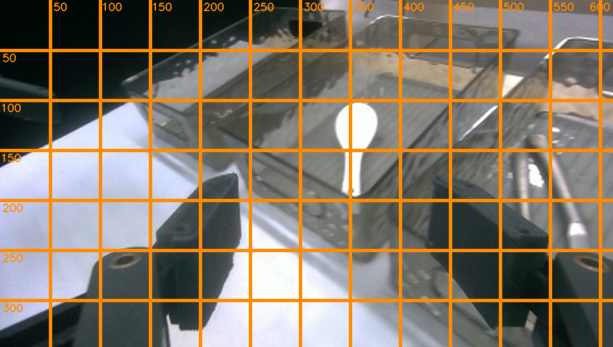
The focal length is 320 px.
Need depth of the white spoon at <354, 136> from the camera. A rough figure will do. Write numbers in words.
Thirty-two centimetres.

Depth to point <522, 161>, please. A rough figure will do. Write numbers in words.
Twenty-seven centimetres.

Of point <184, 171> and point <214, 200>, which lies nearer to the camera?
Point <214, 200>.

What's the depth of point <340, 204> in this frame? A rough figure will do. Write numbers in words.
Twenty centimetres.

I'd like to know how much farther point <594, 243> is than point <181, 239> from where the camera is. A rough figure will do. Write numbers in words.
Sixteen centimetres.

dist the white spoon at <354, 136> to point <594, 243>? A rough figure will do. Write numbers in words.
Twenty centimetres.

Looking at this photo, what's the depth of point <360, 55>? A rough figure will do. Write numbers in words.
Thirty-eight centimetres.

